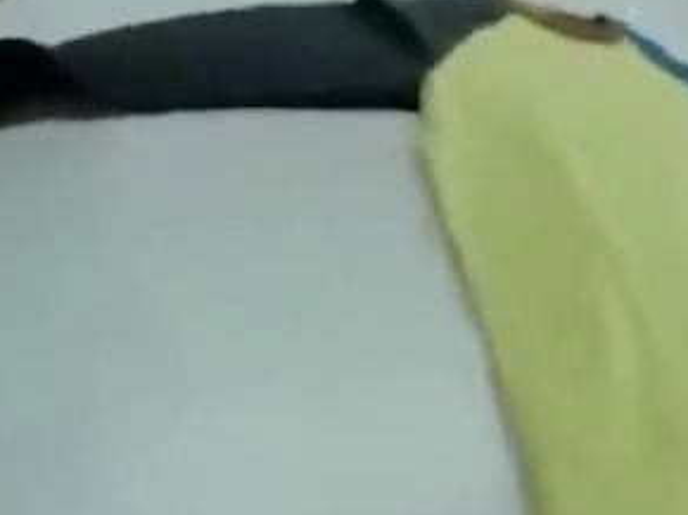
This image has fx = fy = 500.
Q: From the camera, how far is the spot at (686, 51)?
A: 46.5 cm.
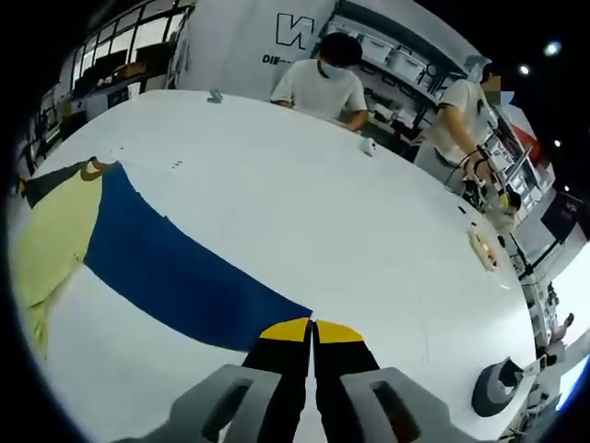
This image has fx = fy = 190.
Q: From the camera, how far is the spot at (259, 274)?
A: 19.4 cm.
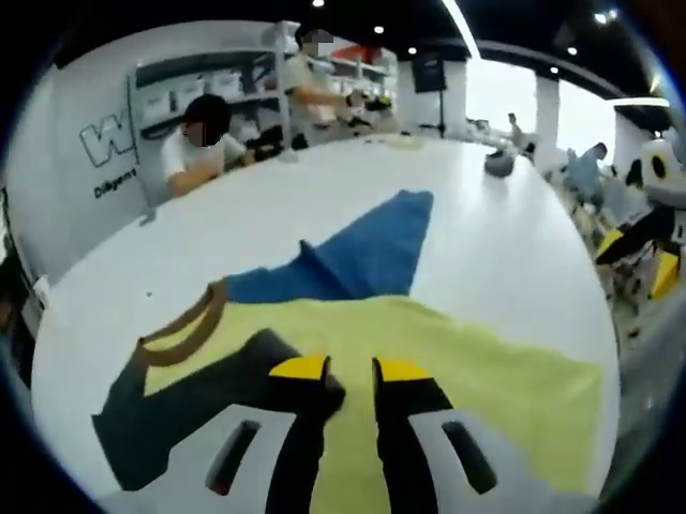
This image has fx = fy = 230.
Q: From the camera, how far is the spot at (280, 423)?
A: 5.5 cm.
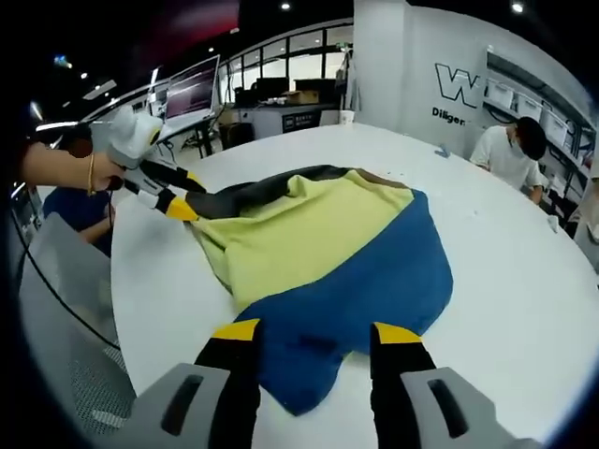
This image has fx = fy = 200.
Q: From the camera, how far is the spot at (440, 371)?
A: 4.7 cm.
